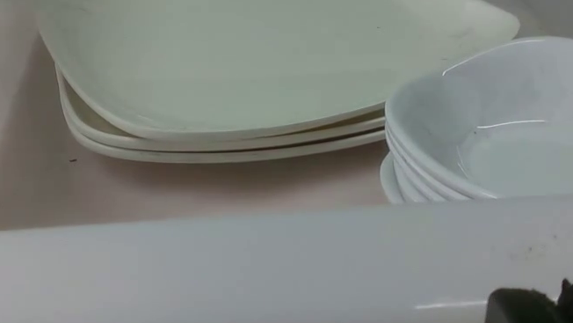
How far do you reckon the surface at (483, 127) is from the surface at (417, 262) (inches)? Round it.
The surface at (483, 127) and the surface at (417, 262) sit about 9in from each other.
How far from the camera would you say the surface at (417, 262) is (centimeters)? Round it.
The surface at (417, 262) has a depth from the camera of 14cm.
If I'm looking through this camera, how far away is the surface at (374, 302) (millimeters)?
The camera is separated from the surface at (374, 302) by 132mm.
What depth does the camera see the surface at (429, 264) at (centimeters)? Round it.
Relative to the camera, the surface at (429, 264) sits at a depth of 14cm.
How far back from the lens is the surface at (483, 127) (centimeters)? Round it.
The surface at (483, 127) is at a depth of 36cm.
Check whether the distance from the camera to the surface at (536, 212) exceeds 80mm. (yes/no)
yes
